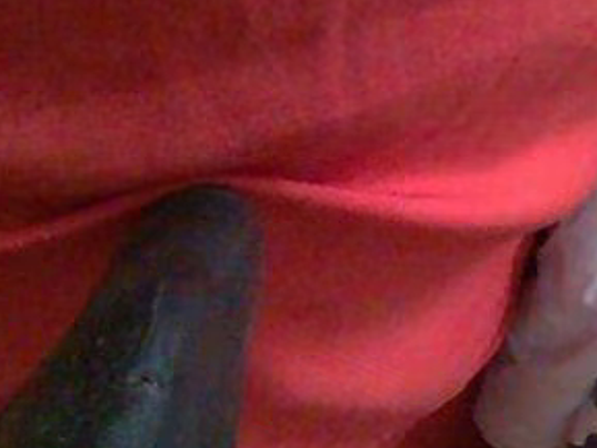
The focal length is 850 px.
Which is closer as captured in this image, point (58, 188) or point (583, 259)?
point (58, 188)

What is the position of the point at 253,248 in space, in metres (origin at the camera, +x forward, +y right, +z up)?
(0.095, -0.005, -0.003)

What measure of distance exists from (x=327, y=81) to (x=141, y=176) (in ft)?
0.083

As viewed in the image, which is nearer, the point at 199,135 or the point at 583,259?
the point at 199,135

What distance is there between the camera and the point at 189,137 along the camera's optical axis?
0.334 feet

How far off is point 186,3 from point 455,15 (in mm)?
36

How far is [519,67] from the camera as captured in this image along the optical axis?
119mm

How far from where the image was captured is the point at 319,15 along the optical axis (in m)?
0.095

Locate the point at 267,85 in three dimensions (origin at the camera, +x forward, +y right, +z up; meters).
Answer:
(0.100, -0.004, 0.017)

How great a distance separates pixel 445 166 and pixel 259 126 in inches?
1.58

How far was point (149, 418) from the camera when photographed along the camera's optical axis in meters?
0.066

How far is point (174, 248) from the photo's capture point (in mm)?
85

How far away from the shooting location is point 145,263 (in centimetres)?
8.3

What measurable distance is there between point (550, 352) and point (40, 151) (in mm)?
315

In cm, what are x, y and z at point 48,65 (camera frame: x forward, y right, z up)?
(9.0, -2.6, 1.7)

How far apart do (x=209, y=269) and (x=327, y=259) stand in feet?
0.175

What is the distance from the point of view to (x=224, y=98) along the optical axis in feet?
0.326

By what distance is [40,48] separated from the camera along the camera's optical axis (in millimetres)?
88

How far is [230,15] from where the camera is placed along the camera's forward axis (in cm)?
9.1
